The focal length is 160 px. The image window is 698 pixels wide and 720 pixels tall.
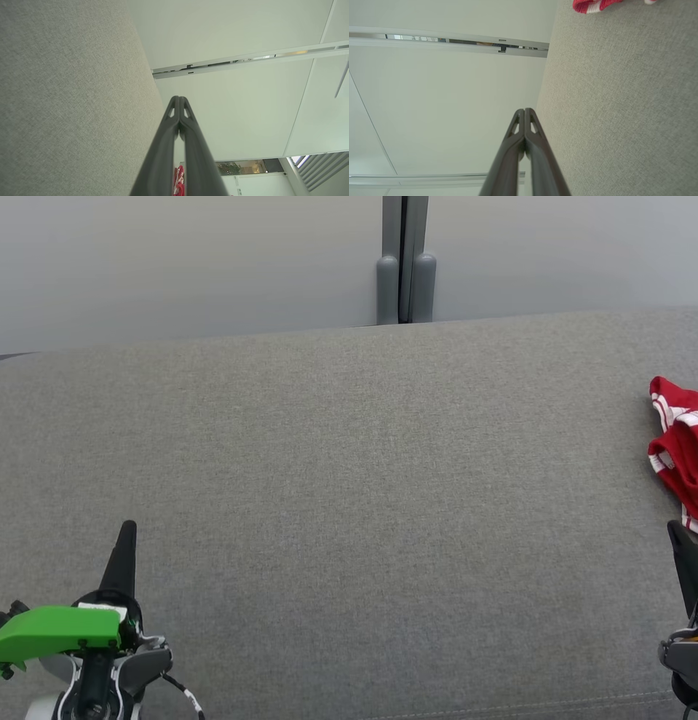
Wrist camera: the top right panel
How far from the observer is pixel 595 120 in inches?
8.59

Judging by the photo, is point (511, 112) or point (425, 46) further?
point (511, 112)

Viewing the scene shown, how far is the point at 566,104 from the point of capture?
301 mm

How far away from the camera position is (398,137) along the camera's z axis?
100.6cm

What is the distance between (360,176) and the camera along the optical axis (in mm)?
1161

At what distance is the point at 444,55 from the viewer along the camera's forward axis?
0.788 meters

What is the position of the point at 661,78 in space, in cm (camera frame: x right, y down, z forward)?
(12.1, -1.7, 13.9)

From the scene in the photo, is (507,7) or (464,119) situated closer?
(507,7)

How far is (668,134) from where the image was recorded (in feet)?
0.436

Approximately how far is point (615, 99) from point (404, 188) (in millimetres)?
1629

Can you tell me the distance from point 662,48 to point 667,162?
99mm

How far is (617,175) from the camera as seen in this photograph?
183mm

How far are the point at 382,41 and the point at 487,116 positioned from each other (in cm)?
65.7

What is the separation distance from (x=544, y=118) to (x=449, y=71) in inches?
25.09

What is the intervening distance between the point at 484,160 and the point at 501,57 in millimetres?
813

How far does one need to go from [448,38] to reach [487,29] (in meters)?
0.191

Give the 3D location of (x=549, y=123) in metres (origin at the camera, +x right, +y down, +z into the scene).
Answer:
(0.063, 0.061, 0.380)

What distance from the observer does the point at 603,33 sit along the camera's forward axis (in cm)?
21.1

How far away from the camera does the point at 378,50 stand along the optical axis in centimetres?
73.2

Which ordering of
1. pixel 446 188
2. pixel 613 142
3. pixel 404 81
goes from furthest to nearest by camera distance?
pixel 446 188
pixel 404 81
pixel 613 142

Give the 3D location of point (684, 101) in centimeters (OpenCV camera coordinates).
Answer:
(12.6, 0.3, 12.2)

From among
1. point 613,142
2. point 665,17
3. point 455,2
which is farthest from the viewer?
point 455,2

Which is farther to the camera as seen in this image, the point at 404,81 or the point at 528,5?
the point at 404,81
